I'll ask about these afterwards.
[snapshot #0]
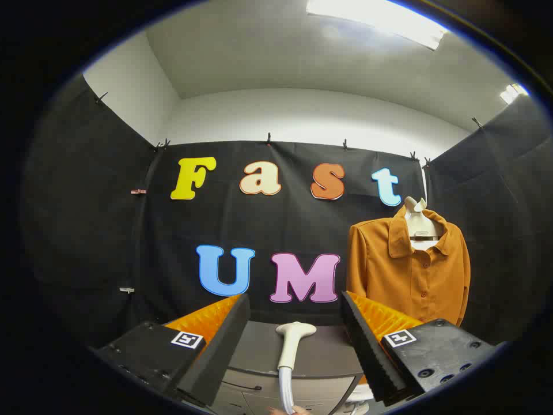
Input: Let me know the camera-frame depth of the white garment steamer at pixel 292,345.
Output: ~31.8 centimetres
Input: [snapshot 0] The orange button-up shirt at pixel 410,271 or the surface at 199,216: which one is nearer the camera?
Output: The orange button-up shirt at pixel 410,271
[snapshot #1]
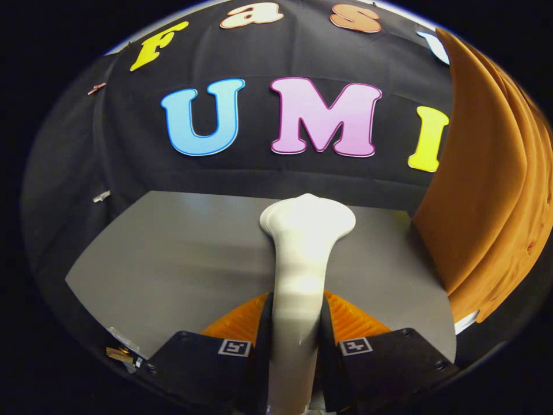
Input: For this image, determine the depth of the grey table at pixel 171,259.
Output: ~19.8 centimetres
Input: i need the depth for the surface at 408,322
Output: ~11.1 centimetres
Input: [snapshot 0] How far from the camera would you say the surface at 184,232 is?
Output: ~98.0 centimetres
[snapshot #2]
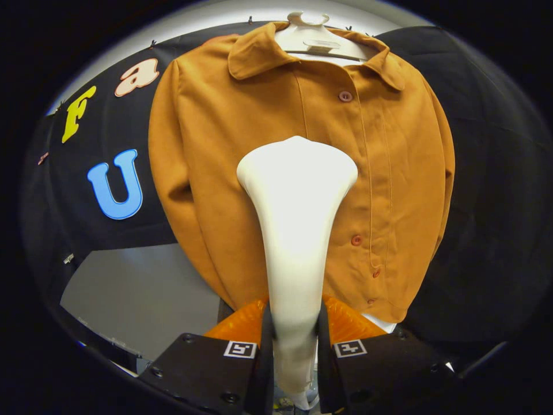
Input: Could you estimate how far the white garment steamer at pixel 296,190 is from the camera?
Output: ~12.7 centimetres
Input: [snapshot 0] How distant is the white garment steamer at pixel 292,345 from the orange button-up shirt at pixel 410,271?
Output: ~36.5 centimetres
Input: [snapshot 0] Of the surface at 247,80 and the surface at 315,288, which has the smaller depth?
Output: The surface at 315,288
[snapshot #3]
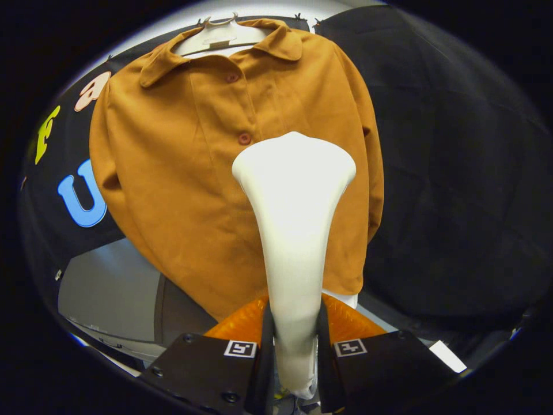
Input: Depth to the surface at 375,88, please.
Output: ~52.1 centimetres
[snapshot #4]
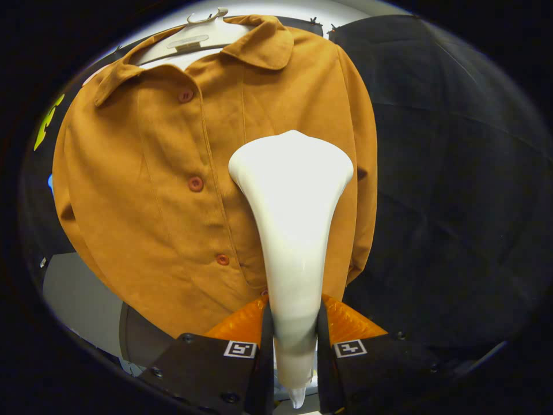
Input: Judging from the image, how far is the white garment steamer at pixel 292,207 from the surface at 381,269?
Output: ~65.8 centimetres
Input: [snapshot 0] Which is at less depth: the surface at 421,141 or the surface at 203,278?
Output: The surface at 203,278
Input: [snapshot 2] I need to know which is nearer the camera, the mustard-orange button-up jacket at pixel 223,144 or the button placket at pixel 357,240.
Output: The mustard-orange button-up jacket
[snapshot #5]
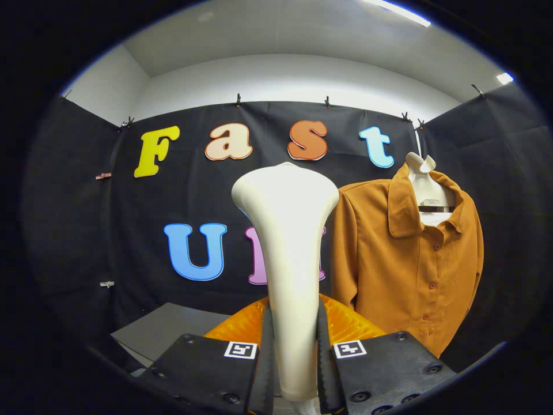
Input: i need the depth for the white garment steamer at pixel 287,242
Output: ~11.5 centimetres
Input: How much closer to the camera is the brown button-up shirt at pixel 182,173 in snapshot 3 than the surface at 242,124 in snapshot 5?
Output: 68.3 centimetres
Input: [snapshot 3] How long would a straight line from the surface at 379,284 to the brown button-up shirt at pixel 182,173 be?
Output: ~93.1 centimetres
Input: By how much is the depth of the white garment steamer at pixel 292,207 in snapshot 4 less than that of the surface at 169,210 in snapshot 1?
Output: 15.5 centimetres
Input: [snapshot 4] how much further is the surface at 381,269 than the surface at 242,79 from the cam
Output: ~45.0 centimetres
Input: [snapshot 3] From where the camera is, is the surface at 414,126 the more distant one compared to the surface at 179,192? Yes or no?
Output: Yes
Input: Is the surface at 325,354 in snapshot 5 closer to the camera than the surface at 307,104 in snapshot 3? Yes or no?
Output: Yes
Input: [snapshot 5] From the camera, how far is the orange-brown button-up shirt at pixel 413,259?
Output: ~27.3 centimetres
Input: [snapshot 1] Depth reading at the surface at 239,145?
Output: ~58.7 centimetres
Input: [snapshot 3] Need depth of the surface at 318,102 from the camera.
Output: ~21.9 centimetres
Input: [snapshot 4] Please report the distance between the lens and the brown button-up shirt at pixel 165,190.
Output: ~16.5 centimetres
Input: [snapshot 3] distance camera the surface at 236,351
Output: ~5.7 centimetres
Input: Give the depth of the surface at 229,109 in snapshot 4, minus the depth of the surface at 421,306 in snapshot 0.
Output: -16.9 centimetres
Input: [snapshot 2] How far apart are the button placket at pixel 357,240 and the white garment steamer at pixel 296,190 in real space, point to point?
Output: ~14.5 centimetres
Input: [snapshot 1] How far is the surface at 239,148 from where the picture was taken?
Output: ~59.6 centimetres
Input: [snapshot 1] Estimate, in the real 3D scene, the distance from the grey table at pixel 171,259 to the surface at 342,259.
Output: ~19.9 centimetres
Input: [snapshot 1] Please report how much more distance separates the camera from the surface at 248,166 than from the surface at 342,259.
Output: ~44.6 centimetres
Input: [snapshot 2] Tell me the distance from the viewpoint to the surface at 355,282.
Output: ~23.9 centimetres
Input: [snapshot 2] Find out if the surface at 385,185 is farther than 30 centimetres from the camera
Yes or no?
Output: No
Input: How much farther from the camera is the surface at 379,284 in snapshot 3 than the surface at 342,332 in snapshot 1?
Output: 66.2 centimetres
